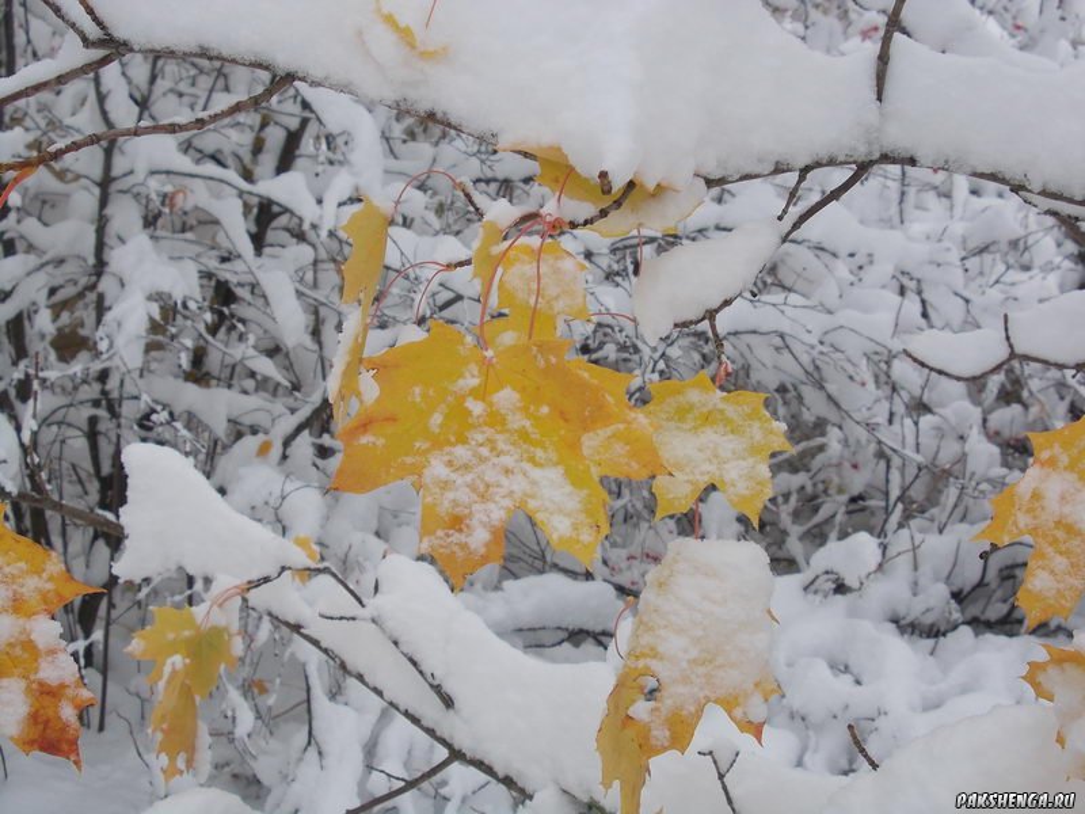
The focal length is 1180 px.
(1) need width of the yellow maple leaf at (x=492, y=444)
(Unit: centimetres) Return JSON.
Solution: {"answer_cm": 12.8}
(2) camera to the yellow maple leaf at (x=492, y=444) distance pls
(Unit: centimetres) Return JSON.
Solution: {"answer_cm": 48.3}
